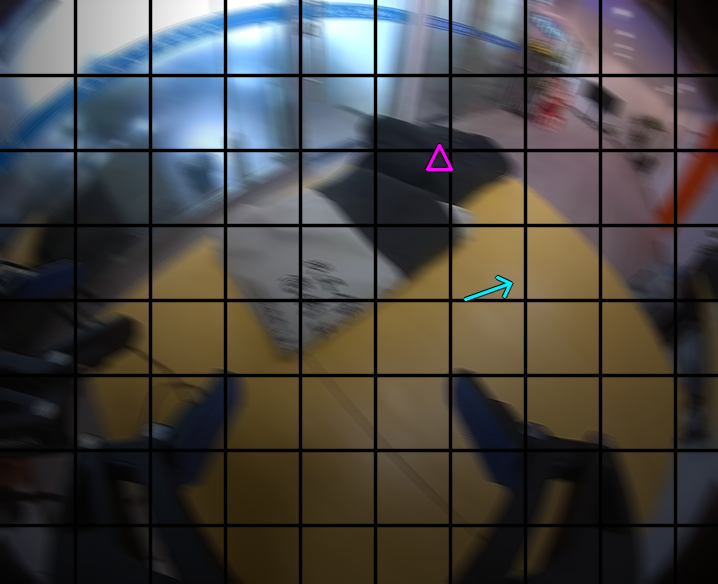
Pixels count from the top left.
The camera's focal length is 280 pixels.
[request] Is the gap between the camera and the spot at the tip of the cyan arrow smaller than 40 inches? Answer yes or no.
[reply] yes
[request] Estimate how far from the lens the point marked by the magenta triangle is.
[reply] around 21.6 inches
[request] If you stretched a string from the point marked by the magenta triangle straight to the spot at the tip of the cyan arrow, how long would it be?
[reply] around 12.6 inches
